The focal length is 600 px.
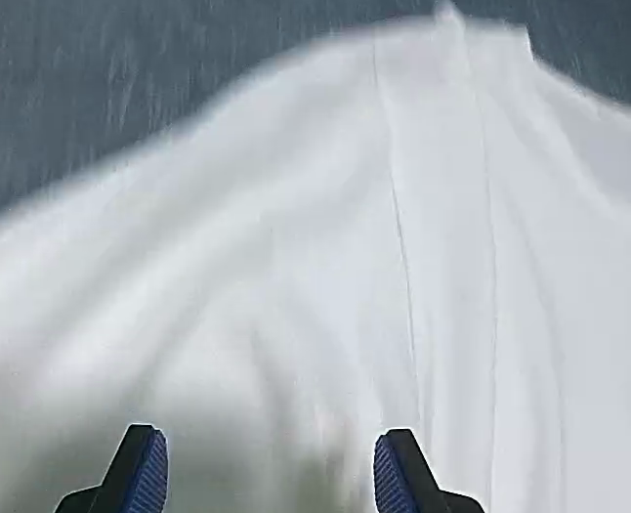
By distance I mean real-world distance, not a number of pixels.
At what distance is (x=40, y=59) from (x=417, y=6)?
0.677ft

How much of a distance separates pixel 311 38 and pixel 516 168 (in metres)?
0.11

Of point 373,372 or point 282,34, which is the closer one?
point 373,372

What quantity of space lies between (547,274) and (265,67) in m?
0.14

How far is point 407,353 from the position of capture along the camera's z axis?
192mm

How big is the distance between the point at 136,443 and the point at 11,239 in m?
0.10

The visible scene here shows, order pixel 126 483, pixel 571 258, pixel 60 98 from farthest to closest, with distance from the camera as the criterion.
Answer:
pixel 571 258 > pixel 60 98 > pixel 126 483

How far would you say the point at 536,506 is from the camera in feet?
0.61

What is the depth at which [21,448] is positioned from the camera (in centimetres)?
14.0

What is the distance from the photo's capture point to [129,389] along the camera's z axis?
0.16 m

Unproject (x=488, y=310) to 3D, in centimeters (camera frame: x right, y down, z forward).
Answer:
(6.3, 1.9, 21.4)

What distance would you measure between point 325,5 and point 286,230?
0.467 feet

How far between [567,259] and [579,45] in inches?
8.37

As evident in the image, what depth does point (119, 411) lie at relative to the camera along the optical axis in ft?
0.51

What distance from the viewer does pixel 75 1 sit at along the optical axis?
231 millimetres

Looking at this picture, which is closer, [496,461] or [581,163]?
[496,461]

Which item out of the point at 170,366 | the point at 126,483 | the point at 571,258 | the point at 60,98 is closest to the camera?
the point at 126,483

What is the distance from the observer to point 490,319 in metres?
0.21

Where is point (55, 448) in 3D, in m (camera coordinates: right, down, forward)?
(-0.068, 0.051, 0.144)

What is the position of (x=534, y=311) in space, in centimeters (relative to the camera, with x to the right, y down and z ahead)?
(8.6, 2.1, 22.6)

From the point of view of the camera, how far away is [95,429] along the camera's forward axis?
15.1 centimetres

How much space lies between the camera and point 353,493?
172 millimetres

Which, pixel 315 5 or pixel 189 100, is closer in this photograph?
pixel 189 100
